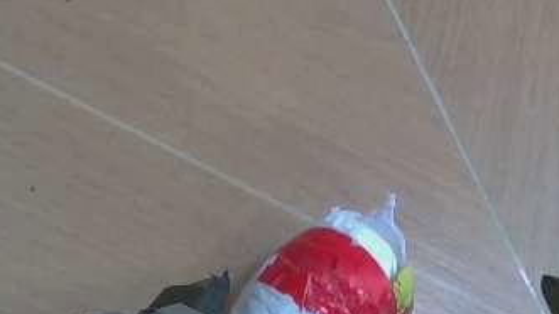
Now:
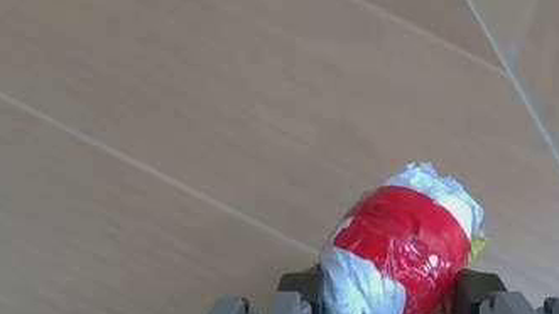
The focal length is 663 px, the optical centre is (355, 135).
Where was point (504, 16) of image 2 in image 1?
out of view
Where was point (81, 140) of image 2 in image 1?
out of view
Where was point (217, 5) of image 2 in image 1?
out of view
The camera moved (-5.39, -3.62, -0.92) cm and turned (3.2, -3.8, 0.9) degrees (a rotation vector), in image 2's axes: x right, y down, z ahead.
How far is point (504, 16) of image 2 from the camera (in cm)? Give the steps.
Match in image 1: out of view, so can't triangulate
Estimated depth: about 38.4 cm
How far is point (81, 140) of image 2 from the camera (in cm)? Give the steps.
Match in image 1: out of view, so can't triangulate
Estimated depth: about 28.2 cm
